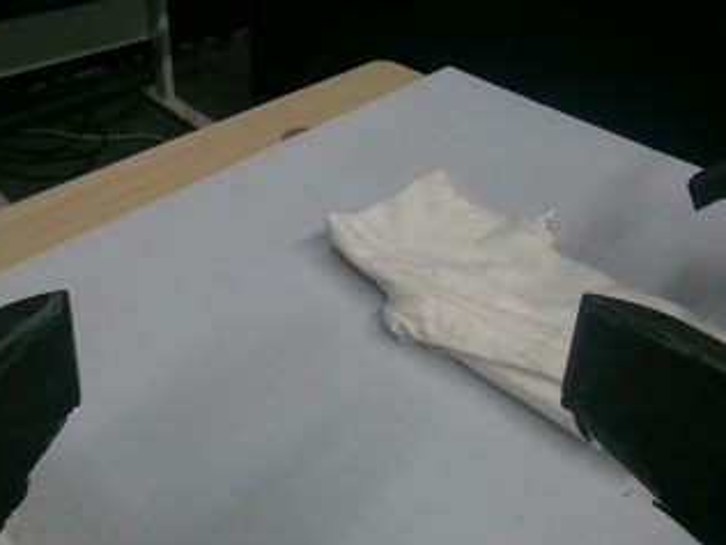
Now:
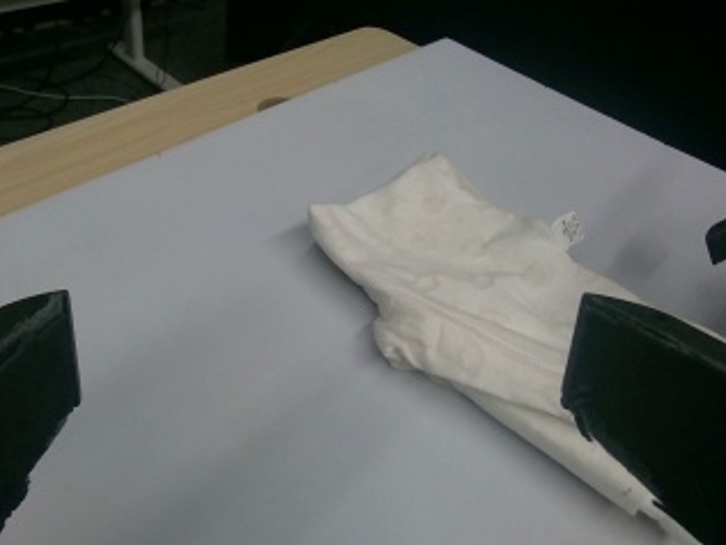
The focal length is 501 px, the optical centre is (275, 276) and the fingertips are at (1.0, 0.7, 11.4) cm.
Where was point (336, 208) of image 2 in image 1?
[349, 216]
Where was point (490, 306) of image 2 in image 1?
[481, 290]
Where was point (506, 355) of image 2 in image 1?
[492, 326]
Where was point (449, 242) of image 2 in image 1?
[447, 240]
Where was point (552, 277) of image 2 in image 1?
[536, 265]
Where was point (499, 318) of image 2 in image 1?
[488, 299]
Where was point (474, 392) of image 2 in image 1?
[466, 356]
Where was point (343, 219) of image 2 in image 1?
[355, 225]
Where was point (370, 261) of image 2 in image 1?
[379, 257]
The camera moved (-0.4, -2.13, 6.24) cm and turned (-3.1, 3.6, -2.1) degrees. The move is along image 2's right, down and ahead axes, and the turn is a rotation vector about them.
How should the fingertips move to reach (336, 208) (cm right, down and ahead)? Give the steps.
In image 1: (349, 216)
Lens distortion: small
Without the rotation = (349, 216) rotated by (3.1, -3.6, 2.1) degrees = (320, 191)
Shift in y = 191 - 208 = -17 px
Pixels from centre = 191 - 276 = -85 px
Depth = (focal length · move down - pixels from centre · move ahead) / shift = (501 · (-2.13) - (-85) · 6.24) / (-17) = (-1067.13 - (-530.4)) / (-17) = -536.73 / (-17) = 31.6 cm
Right of the camera = (x - centre x) · depth / focal length = (336 - 275) · 31.6 / 501 = 3.8 cm
Down from the camera = (y - centre y) · depth / focal length = (208 - 276) · 31.6 / 501 = -4.3 cm
Offset = (right, down, depth) - fingertips = (3.8, -4.3, 31.6) - (1.0, 0.7, 11.4) = (2.8, -5.0, 20.2) cm
Would the fingertips close on that exact spot? no
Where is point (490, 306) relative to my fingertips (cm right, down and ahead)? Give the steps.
In image 1: (481, 290)
Lens distortion: small
Without the rotation = (481, 290) rotated by (3.1, -3.6, 2.1) degrees = (445, 270)
Shift in x = 445 - 490 = -45 px
Pixels from centre = 445 - 275 = 170 px
Depth = (focal length · move right - pixels from centre · move ahead) / shift = (501 · (-0.4) - 170 · 6.24) / (-45) = (-200.4 - 1060.8) / (-45) = -1261.2 / (-45) = 28.0 cm
Right of the camera = (x - centre x) · depth / focal length = (490 - 275) · 28.0 / 501 = 12.0 cm
Down from the camera = (y - centre y) · depth / focal length = (306 - 276) · 28.0 / 501 = 1.7 cm
Offset = (right, down, depth) - fingertips = (12.0, 1.7, 28.0) - (1.0, 0.7, 11.4) = (11.0, 1.0, 16.6) cm
Would the fingertips close on that exact spot? no
